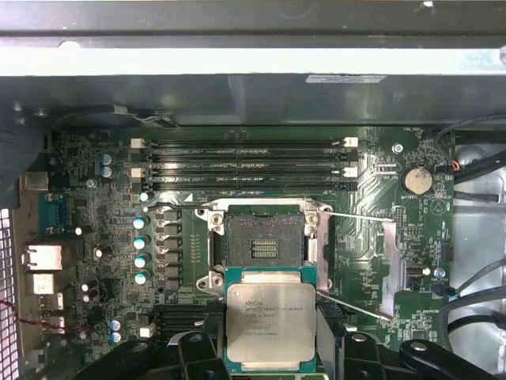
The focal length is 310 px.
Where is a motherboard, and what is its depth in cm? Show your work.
Pixel: (266, 222)
Edge pixels: (30, 250), (452, 254)
Size in pixels = sqrt((452 - 30)**2 + (254 - 250)**2) = 422 px
Real size ~ 30.3 cm
Depth = focal length * real size / size in pixels = 310 * 30.3 / 422 = 22.3 cm
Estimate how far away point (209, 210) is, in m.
0.23
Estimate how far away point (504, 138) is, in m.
0.25
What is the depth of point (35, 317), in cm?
21.9
